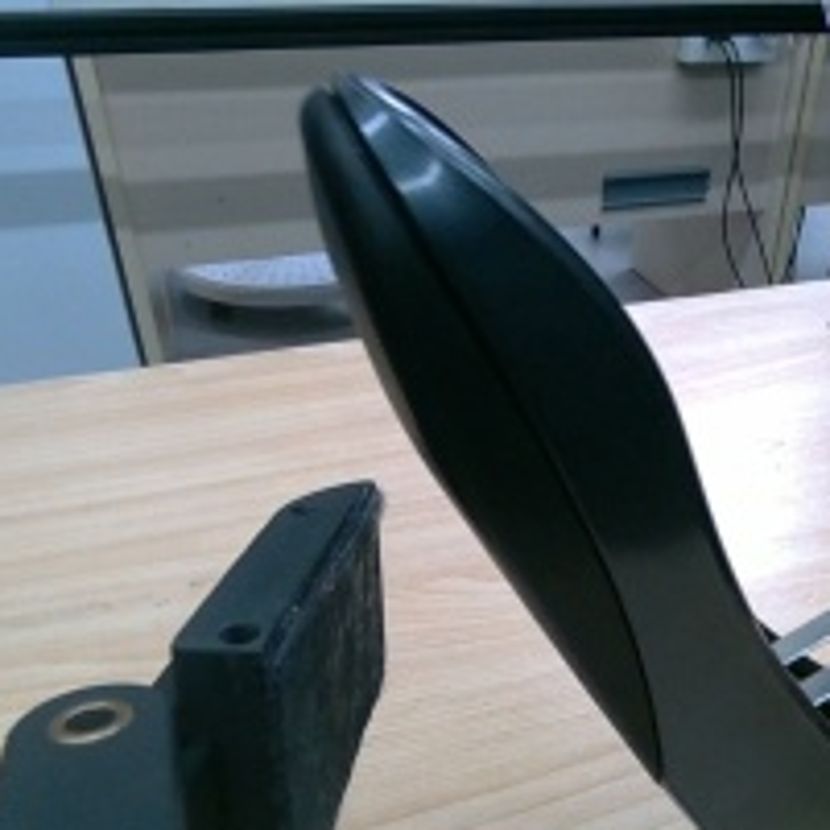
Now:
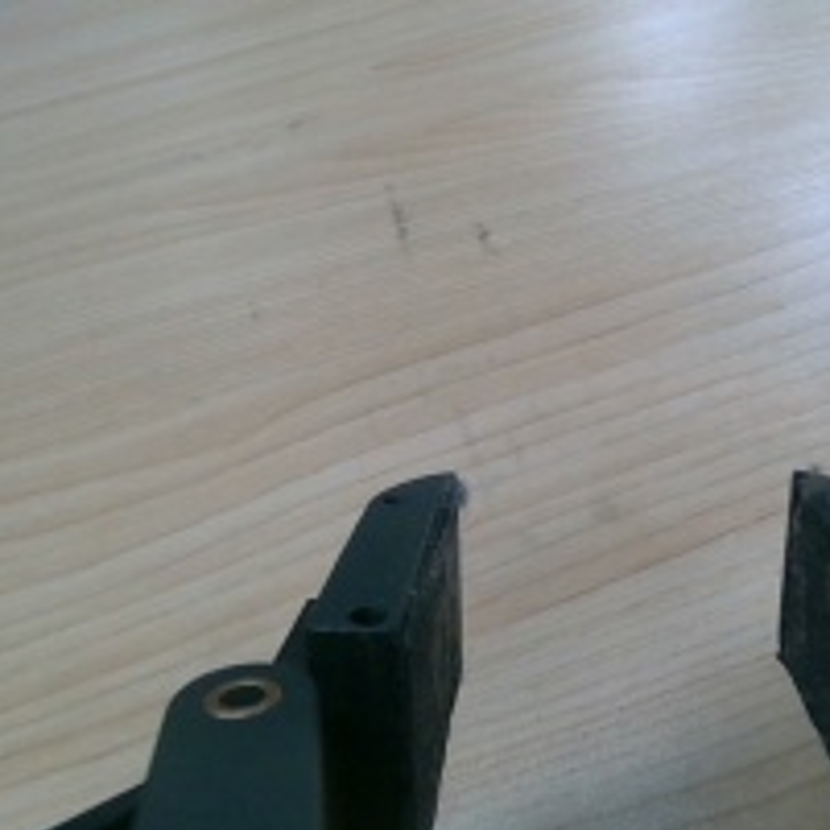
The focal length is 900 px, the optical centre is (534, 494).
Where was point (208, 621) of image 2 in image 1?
out of view
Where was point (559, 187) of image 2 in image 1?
[403, 684]
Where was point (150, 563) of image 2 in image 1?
out of view
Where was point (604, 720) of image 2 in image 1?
out of view
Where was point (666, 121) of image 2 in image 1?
[495, 626]
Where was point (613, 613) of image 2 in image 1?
out of view
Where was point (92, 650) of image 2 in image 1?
out of view
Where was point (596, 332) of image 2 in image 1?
out of view
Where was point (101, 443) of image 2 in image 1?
out of view
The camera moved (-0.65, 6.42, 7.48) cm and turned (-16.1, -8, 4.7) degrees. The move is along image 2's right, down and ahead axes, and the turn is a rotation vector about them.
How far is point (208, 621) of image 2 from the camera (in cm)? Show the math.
Same point in image 1: out of view, so can't triangulate
Depth by eye ≈ 17.5 cm
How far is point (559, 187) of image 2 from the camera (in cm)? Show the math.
Same point in image 1: (403, 684)
Lens distortion: small
Corrected for the turn = (403, 684) rotated by (16.1, 8, -4.7) degrees = (537, 432)
Shift in y = 432 − 187 = 245 px
Pixels from centre = 432 − 494 = -62 px
Depth = (focal length × move down − pixels from centre × move ahead) ÷ shift = (900 × 6.42 − (-62) × 7.48) ÷ 245 = (5778 − (-463.76)) ÷ 245 = 6241.76 ÷ 245 = 25.5 cm
